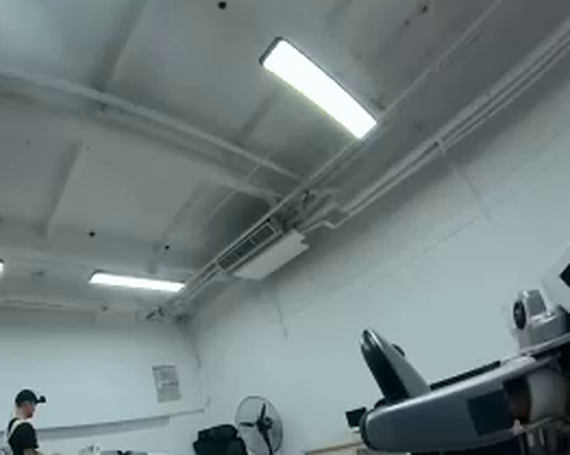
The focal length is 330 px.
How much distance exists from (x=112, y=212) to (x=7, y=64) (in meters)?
1.926

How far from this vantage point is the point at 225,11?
7.355ft

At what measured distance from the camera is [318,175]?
12.582 feet

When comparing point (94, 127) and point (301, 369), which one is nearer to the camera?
point (94, 127)

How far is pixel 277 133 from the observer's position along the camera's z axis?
3427 millimetres

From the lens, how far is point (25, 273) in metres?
3.166

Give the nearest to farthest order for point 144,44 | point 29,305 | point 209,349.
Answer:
point 144,44 < point 29,305 < point 209,349

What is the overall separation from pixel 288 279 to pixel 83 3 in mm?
3977

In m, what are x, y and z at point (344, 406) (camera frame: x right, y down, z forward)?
(0.840, 2.045, 3.797)

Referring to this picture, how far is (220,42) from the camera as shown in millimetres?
2414

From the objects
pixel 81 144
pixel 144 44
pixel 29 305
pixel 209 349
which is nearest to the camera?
pixel 144 44

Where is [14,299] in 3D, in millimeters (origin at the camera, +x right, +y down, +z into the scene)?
(-3146, 790, 2910)

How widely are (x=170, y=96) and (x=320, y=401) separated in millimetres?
3778

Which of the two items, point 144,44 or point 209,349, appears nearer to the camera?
point 144,44

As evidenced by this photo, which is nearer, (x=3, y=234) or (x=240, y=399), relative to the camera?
(x=3, y=234)

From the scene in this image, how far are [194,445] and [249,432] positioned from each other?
44.53 inches

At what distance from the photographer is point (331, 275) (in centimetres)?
441.0

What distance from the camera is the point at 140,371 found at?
4.281 meters

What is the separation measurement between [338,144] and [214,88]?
1.657m

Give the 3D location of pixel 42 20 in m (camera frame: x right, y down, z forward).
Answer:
(-1.399, -1.483, 1.640)

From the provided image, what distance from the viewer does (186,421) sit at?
453.8 cm

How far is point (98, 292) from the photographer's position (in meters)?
3.948

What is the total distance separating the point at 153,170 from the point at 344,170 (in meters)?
2.093
